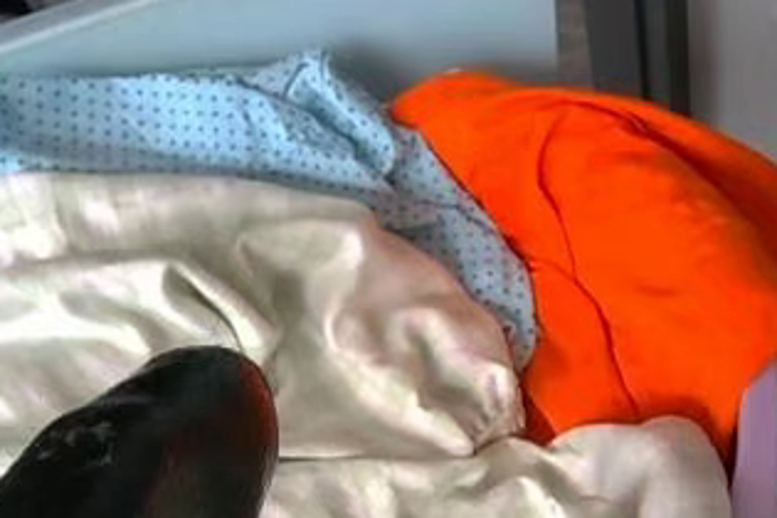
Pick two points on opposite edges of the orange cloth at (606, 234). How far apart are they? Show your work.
Physical size ≈ 12.9 cm
Opposite edges: (587, 423), (621, 99)
Apparent size = √((621 − 587)² + (423 − 99)²) = 326 px
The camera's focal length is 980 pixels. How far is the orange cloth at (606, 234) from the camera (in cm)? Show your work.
Depth = focal length × physical size ÷ apparent size = 980 × 12.9 ÷ 326 = 38.8 cm
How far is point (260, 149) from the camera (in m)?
0.408
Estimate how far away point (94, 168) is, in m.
0.393
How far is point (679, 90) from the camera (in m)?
0.927
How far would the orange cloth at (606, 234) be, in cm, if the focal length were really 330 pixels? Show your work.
Depth = focal length × physical size ÷ apparent size = 330 × 12.9 ÷ 326 = 13.1 cm
